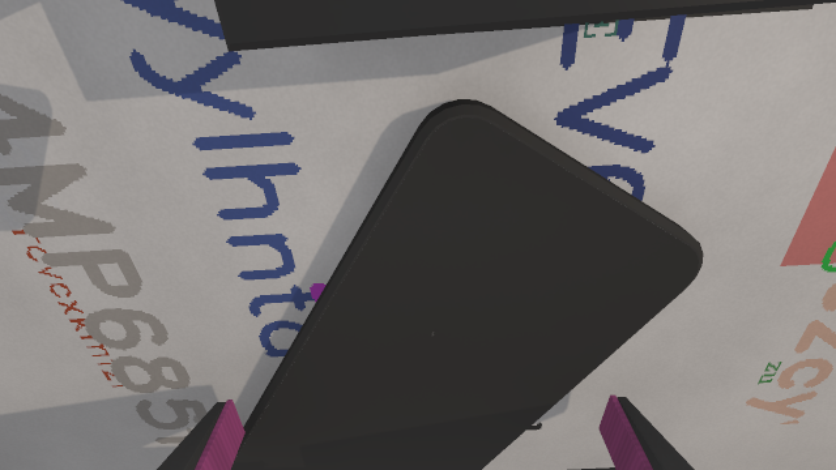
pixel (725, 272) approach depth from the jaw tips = 0.9 cm
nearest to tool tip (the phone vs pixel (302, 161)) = The phone
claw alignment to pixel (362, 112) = 1.2 cm left and 8.3 cm up
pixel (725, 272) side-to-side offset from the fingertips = 7.7 cm right
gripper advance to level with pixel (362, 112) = 0.9 cm
